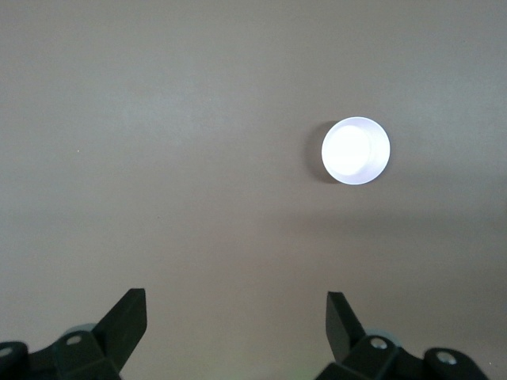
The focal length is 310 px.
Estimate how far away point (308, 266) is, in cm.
62.7
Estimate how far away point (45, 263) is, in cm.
65.8
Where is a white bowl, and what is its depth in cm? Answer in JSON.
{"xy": [356, 150], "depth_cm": 58.5}
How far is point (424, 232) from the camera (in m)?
0.603
